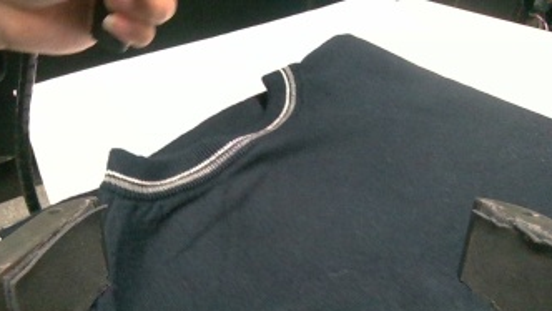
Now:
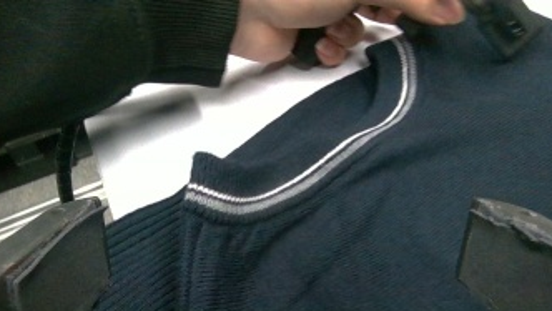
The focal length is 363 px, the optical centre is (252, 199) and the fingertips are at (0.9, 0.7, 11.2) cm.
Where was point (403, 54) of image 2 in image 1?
[286, 80]
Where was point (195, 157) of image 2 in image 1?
[111, 152]
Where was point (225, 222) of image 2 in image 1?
[133, 197]
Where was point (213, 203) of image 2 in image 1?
[124, 184]
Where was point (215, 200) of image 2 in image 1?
[125, 182]
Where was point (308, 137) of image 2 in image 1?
[205, 140]
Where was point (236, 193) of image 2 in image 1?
[143, 178]
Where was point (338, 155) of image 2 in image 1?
[226, 152]
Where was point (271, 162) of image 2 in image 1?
[173, 157]
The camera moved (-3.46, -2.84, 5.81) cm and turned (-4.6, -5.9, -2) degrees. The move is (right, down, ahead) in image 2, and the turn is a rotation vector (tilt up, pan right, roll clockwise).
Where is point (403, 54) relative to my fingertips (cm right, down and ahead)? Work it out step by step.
Same point in image 1: (286, 80)
Lens distortion: small
With the camera's turn undone = (286, 80) rotated by (4.6, 5.9, 2) degrees = (331, 47)
Parallax in x = 331 − 403 = -72 px
Pixels from centre = 331 − 252 = 79 px
Depth = (focal length × move right − pixels from centre × move ahead) ÷ parallax = (363 × (-3.46) − 79 × 5.81) ÷ (-72) = (-1255.98 − 458.99) ÷ (-72) = -1714.97 ÷ (-72) = 23.8 cm
Right of the camera = (x − centre x) × depth ÷ focal length = (403 − 252) × 23.8 ÷ 363 = 9.9 cm
Down from the camera = (y − centre y) × depth ÷ focal length = (54 − 199) × 23.8 ÷ 363 = -9.5 cm
From the fingertips = (right, down, depth) − fingertips = (9.9, -9.5, 23.8) − (0.9, 0.7, 11.2) = (9.0, -10.2, 12.6) cm
Would the fingertips close on that exact spot? no
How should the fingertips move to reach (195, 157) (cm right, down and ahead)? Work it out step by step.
Same point in image 1: (111, 152)
Lens distortion: small
With the camera's turn undone = (111, 152) rotated by (4.6, 5.9, 2) degrees = (153, 120)
Parallax in x = 153 − 195 = -42 px
Pixels from centre = 153 − 252 = -99 px
Depth = (focal length × move right − pixels from centre × move ahead) ÷ parallax = (363 × (-3.46) − (-99) × 5.81) ÷ (-42) = (-1255.98 − (-575.19)) ÷ (-42) = -680.79 ÷ (-42) = 16.2 cm
Right of the camera = (x − centre x) × depth ÷ focal length = (195 − 252) × 16.2 ÷ 363 = -2.5 cm
Down from the camera = (y − centre y) × depth ÷ focal length = (157 − 199) × 16.2 ÷ 363 = -1.9 cm
From the fingertips = (right, down, depth) − fingertips = (-2.5, -1.9, 16.2) − (0.9, 0.7, 11.2) = (-3.4, -2.6, 5.0) cm
Would the fingertips close on that exact spot? no
